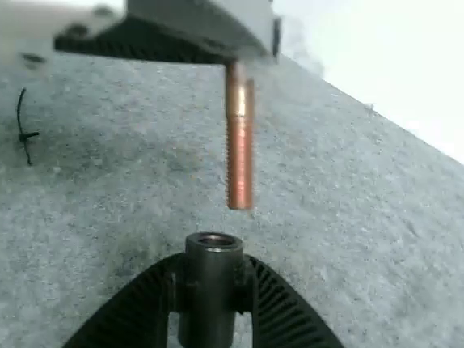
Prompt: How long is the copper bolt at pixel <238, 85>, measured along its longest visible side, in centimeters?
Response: I'd put the copper bolt at pixel <238, 85> at 5cm.

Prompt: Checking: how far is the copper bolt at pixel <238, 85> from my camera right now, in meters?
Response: That's 0.12m.

